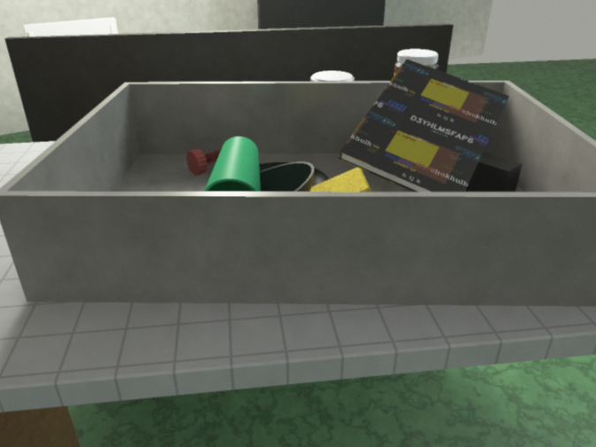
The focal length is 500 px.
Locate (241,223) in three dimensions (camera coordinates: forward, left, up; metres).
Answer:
(0.457, 0.051, 0.000)

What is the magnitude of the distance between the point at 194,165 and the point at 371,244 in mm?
378

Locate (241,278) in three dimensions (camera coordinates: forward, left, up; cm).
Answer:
(48.7, 5.5, -5.3)

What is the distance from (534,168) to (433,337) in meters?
0.34

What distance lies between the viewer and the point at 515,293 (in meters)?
0.49

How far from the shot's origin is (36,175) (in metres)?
0.50

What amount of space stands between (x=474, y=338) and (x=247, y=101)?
509 mm

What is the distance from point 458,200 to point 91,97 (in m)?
0.97

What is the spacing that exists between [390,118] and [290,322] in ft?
0.86

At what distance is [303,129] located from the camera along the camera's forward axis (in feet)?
2.69

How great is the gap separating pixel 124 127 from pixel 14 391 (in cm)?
45.5

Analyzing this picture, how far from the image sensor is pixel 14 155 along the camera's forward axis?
0.84 metres

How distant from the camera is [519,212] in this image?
17.76 inches

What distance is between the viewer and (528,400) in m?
1.50

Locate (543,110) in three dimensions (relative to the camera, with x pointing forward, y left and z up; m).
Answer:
(0.661, -0.317, 0.146)

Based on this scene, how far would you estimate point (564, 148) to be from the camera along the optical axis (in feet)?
2.00

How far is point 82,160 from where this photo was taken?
2.005 feet

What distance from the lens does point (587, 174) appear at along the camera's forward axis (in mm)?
561
